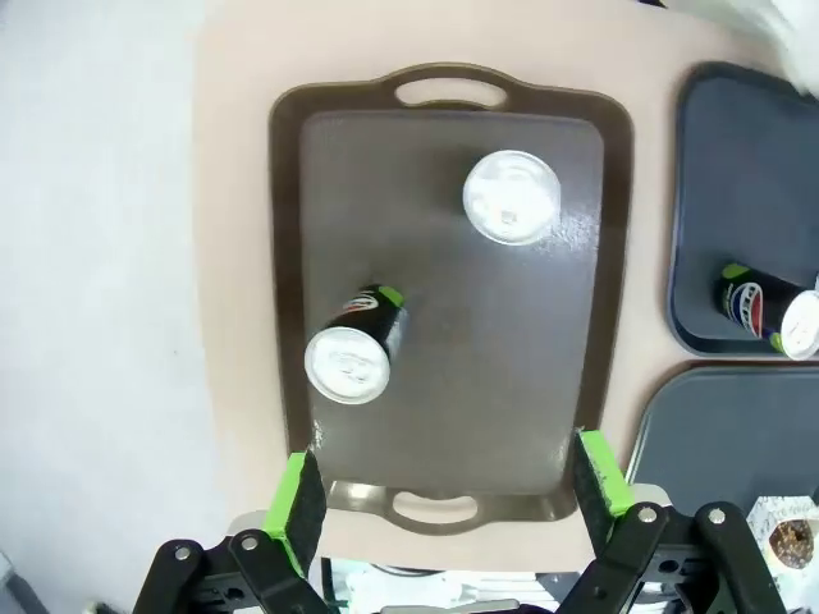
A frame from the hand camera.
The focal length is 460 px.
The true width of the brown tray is 28.4 centimeters.
